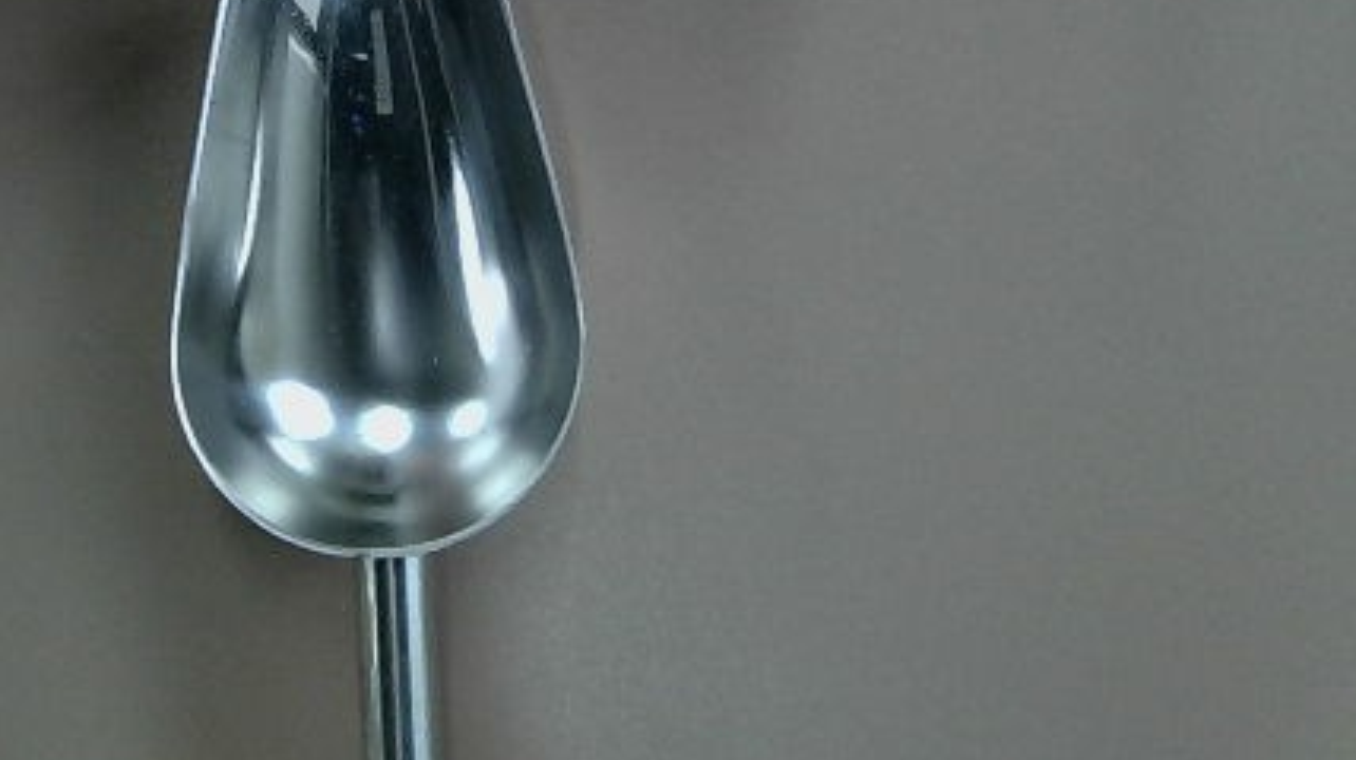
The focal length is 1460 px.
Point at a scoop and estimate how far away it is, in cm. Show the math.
Pixel: (378, 273)
Endpoints: (188, 441), (559, 441)
Span in pixels = 559 - 188 = 371 px
True span ≈ 8.6 cm
Distance from the camera = focal length · true span / span in pixels = 1460 · 8.6 / 371 = 33.8 cm
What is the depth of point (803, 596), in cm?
38.5
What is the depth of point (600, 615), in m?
0.388
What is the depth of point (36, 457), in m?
0.389
